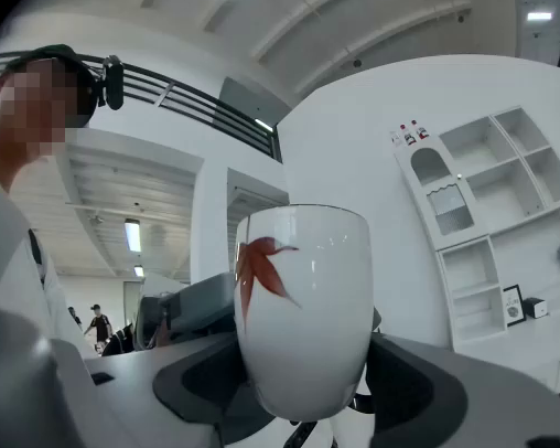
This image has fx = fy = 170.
depth reading for the cup @ x=303, y=306	66 millimeters.
less depth (the surface at x=384, y=210 vs the surface at x=271, y=137)	The surface at x=384, y=210.
the surface at x=369, y=192 depth from viewpoint	1210 millimeters.
the surface at x=373, y=104 distance from lens	1194 millimeters.
depth at the surface at x=335, y=313	65 millimeters.
